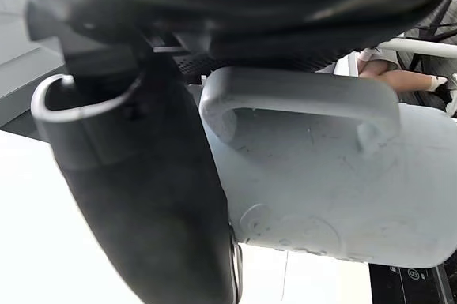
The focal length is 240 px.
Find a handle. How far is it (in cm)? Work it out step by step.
Position in the image: (369, 101)
Endpoints: (200, 102), (398, 115)
Size in pixels = sqrt((398 - 200)^2 + (115 - 102)^2) = 198 px
Actual size: about 5.4 cm
Distance from the camera = focal length * actual size / size in pixels = 240 * 5.4 / 198 = 6.5 cm
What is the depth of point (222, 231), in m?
0.070
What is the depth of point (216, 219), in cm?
6.7
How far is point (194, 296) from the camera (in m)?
0.073
